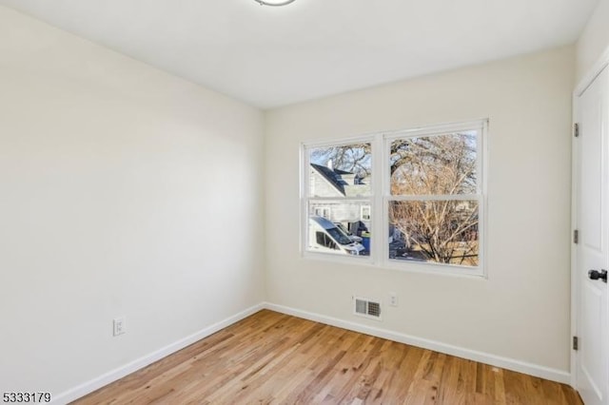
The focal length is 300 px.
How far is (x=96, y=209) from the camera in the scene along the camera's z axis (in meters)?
2.22

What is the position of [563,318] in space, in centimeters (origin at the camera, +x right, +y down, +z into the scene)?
(195, 87, 227)

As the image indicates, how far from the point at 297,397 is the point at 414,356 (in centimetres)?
116

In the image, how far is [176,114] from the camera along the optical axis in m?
2.79

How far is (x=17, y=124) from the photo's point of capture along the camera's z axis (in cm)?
186

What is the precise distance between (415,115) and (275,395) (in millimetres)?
2624

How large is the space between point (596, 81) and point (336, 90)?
2002 millimetres

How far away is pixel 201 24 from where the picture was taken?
78.6 inches

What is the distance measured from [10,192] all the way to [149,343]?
5.03 feet

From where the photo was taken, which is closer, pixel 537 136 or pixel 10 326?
pixel 10 326

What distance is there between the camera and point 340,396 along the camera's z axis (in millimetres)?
2133

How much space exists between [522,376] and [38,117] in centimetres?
392

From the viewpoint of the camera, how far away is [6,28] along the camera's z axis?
1.81 metres

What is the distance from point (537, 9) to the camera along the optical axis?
1.82m

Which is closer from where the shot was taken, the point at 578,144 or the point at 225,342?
the point at 578,144

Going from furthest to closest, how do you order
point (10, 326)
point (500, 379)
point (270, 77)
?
point (270, 77), point (500, 379), point (10, 326)

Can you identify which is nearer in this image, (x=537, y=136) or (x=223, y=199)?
(x=537, y=136)

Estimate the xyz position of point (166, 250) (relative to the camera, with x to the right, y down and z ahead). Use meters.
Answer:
(-1.24, 0.43, 2.72)

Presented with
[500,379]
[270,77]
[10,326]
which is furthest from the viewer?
[270,77]

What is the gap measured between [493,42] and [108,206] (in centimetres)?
309

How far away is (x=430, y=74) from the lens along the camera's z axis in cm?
275

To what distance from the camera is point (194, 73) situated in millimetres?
2746

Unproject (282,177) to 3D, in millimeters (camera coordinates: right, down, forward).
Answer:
(-275, -311, 3725)
